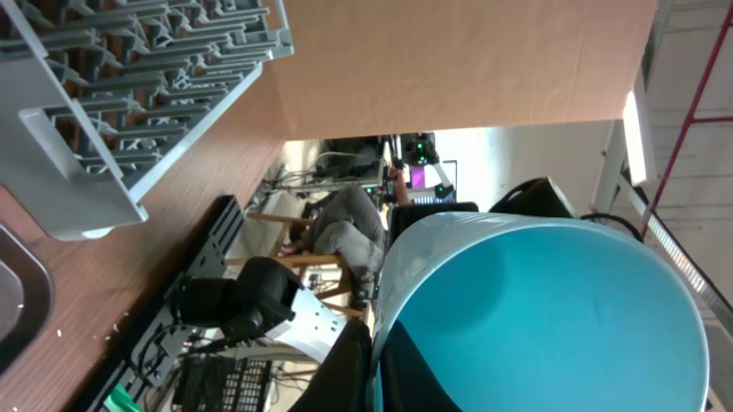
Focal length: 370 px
What's the depth of the spot at pixel 53,39 in this frame (cm)? A rough figure will do. Leave out the unit.
Answer: 33
What is the direct line distance between the spot at pixel 96,187 and the spot at pixel 168,185 (cm)? A rough figure will do. Leave out the unit.
Answer: 21
Which is the far one, the spot at pixel 96,187 or the spot at pixel 631,171?
Answer: spot at pixel 631,171
